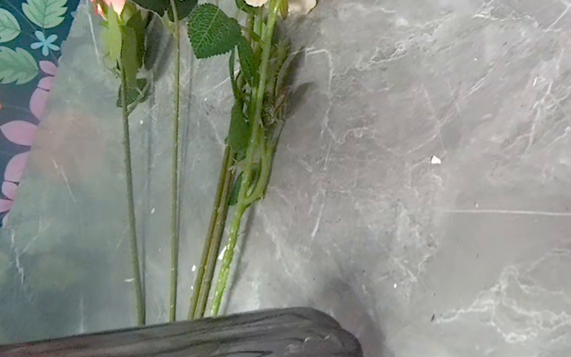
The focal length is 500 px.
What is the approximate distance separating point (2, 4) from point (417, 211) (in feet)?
2.58

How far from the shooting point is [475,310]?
8.16 inches

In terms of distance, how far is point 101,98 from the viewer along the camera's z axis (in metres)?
0.65

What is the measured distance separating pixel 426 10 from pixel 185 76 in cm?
27.7

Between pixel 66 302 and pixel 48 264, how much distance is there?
0.243 feet

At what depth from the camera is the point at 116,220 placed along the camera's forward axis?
20.67 inches

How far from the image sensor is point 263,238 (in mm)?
345

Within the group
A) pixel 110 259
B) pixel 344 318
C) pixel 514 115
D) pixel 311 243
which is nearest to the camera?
pixel 514 115

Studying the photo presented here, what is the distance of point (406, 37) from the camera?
282 mm

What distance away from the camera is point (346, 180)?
294 mm

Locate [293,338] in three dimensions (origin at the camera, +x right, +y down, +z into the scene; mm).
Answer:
(6, 64, 235)

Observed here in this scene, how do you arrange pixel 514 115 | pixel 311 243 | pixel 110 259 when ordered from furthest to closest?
pixel 110 259, pixel 311 243, pixel 514 115

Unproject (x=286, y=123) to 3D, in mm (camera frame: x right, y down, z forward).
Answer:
(4, -36, 358)

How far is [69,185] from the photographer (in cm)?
64.1

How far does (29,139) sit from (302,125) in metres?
0.63

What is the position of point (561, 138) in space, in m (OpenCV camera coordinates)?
(0.115, -0.015, 0.189)

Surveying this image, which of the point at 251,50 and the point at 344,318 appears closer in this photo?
the point at 344,318

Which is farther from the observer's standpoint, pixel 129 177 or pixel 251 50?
pixel 129 177

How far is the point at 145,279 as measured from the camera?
45.2 centimetres

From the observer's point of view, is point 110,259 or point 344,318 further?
point 110,259

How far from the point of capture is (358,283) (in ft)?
0.88

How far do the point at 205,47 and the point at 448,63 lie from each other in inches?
5.80

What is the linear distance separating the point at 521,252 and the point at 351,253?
102 millimetres
